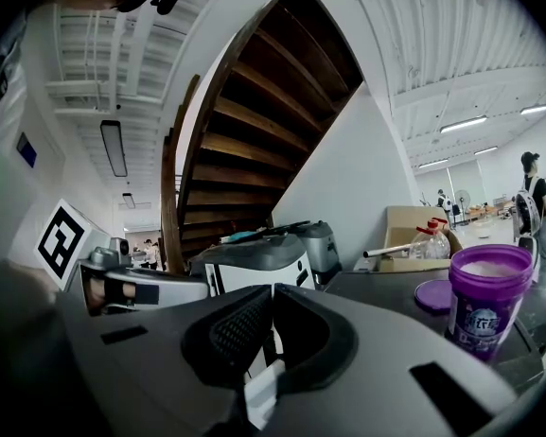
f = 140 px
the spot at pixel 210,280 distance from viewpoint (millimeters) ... 641
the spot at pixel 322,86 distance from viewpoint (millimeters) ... 1054
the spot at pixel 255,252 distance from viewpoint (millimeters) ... 597
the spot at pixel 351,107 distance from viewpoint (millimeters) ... 1209
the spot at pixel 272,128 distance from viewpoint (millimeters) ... 1120
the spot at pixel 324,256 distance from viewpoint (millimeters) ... 1137
